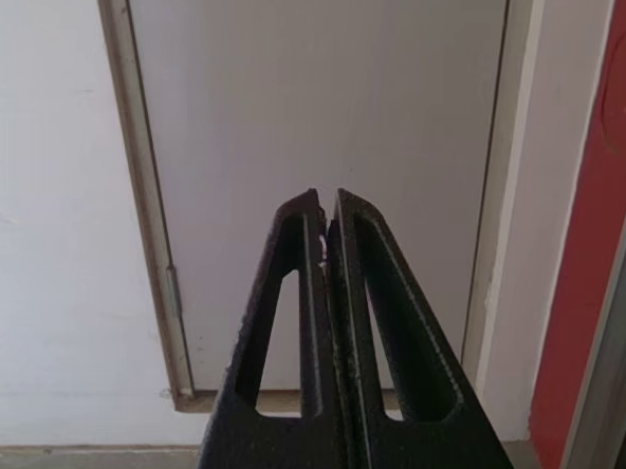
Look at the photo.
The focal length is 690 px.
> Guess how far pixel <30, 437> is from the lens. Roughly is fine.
I'd say 54 inches.
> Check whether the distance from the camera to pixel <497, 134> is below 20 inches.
No
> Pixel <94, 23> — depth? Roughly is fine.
36 inches from the camera.
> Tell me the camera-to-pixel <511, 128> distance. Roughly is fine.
Estimated at 40 inches.
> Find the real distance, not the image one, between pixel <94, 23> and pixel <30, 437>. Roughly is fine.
That's roughly 36 inches.
